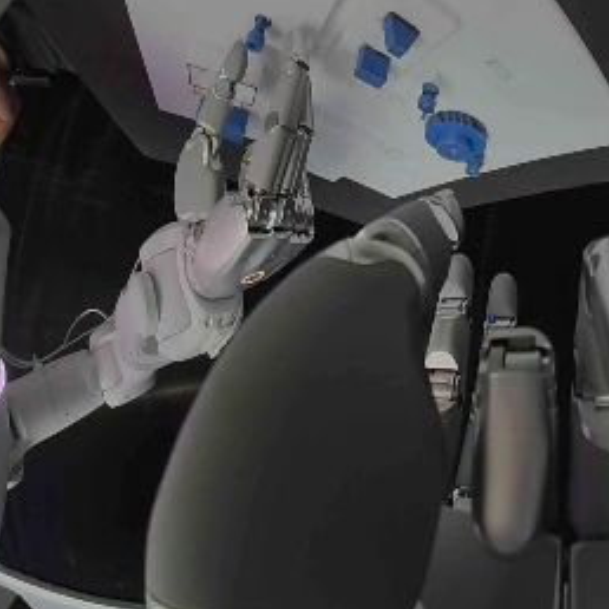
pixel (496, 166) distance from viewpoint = 26.2 cm
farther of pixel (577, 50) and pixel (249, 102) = pixel (249, 102)
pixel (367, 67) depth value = 18.2 cm
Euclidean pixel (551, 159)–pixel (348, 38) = 20.3 cm
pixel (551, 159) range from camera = 22.2 cm
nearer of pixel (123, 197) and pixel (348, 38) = pixel (348, 38)
